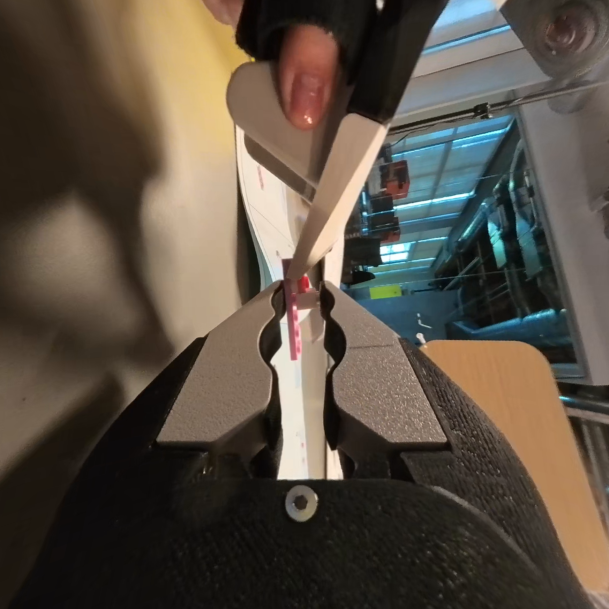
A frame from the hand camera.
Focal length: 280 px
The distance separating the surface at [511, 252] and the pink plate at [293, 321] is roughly 486.7 cm.
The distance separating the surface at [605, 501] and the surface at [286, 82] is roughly 380.6 cm.
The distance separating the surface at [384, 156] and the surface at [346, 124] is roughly 408.8 cm.
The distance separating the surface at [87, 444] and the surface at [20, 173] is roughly 7.8 cm.
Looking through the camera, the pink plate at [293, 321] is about 13.2 cm away.
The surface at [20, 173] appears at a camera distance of 7.5 cm.
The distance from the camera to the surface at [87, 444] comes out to 8.4 cm.
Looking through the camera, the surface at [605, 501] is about 234.1 cm away.
